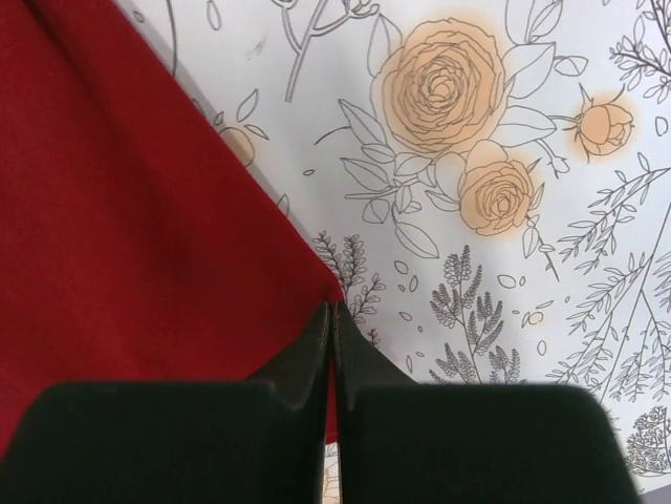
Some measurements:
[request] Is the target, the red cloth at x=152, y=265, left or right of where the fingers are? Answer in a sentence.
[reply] For alignment with the red cloth at x=152, y=265, the direction of travel is left.
